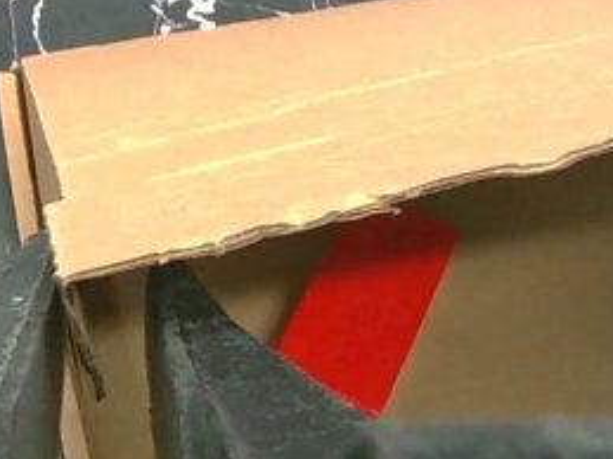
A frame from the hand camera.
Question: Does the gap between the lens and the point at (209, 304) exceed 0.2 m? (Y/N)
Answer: N

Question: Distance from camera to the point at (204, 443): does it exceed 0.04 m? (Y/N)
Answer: Y

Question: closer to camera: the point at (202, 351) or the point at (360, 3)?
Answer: point at (202, 351)

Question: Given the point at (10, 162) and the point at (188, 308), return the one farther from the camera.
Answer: point at (10, 162)

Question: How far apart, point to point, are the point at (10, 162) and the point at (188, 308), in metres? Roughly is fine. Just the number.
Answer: 0.15

